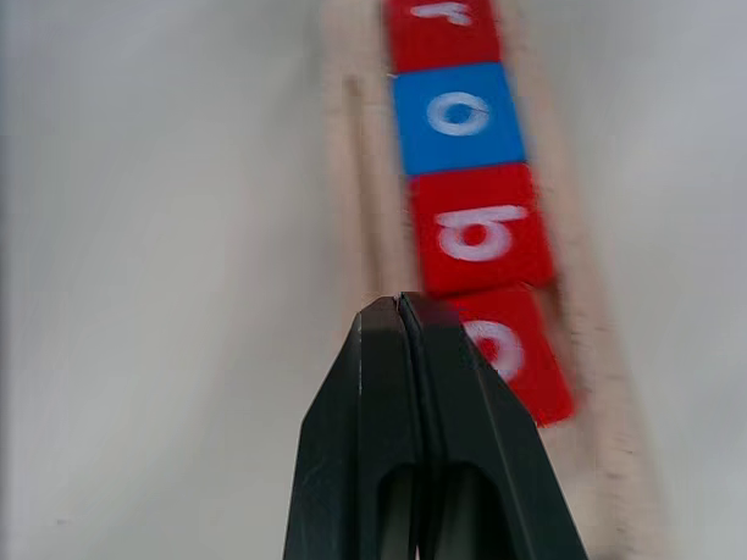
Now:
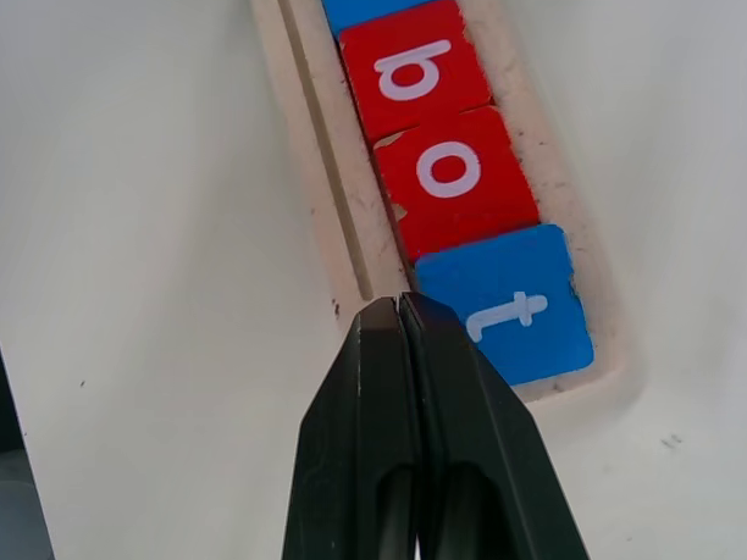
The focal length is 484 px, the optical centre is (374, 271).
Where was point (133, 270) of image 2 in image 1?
[142, 439]
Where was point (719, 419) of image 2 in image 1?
out of view
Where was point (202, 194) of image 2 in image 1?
[234, 365]
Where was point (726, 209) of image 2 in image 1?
out of view
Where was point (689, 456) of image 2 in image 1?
out of view
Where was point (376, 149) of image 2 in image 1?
hidden
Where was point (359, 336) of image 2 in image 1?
on the gripper
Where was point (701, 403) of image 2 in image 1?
out of view
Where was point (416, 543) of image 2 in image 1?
on the gripper
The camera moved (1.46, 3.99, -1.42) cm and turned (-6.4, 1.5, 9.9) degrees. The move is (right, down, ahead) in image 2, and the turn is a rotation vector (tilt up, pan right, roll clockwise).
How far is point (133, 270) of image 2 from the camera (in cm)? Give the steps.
In image 1: (142, 439)
Lens distortion: small
Without the rotation = (142, 439) rotated by (6.4, -1.5, -9.9) degrees = (162, 419)
Parallax in y = 419 - 270 = 149 px
Pixels from centre = 419 - 271 = 148 px
Depth = (focal length × move down - pixels from centre × move ahead) / parallax = (484 × 3.99 - 148 × (-1.42)) / 149 = (1931.16 - (-210.16)) / 149 = 2141.32 / 149 = 14.4 cm
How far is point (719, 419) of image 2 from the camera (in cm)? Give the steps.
In image 1: out of view, so can't triangulate
Depth ≈ 11.3 cm
